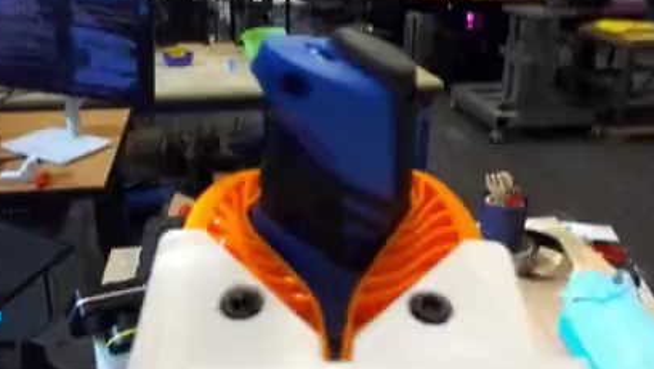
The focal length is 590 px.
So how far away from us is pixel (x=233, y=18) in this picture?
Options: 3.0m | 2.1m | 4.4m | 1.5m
4.4m
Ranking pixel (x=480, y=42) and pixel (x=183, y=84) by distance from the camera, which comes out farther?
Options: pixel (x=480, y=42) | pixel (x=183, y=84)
pixel (x=480, y=42)
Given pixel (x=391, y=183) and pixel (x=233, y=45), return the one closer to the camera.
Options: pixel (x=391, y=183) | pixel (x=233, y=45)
pixel (x=391, y=183)
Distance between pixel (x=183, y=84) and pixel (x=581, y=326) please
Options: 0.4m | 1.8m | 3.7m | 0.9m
1.8m
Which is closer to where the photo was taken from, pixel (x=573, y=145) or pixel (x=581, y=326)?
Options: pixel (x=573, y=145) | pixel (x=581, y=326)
pixel (x=581, y=326)
